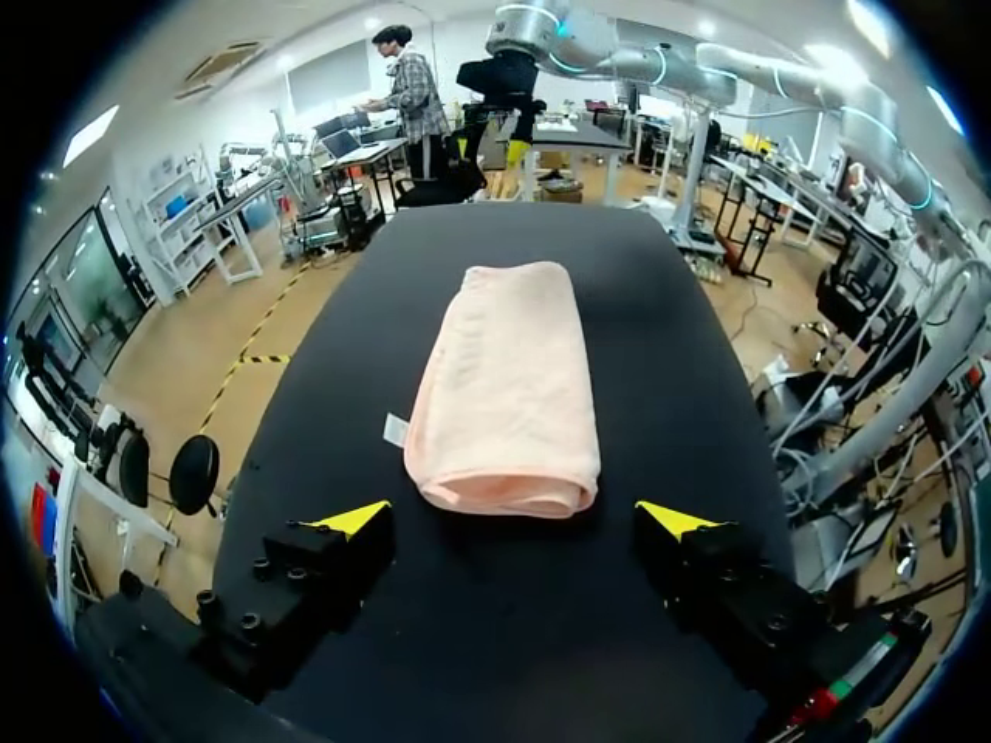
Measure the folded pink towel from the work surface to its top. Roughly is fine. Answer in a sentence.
As it sits, the folded pink towel is 6 cm tall.
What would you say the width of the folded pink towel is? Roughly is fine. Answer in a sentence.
Measured across, the folded pink towel comes to 19 cm.
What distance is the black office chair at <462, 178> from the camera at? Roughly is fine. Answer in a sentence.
The black office chair at <462, 178> has a depth from the camera of 179 cm.
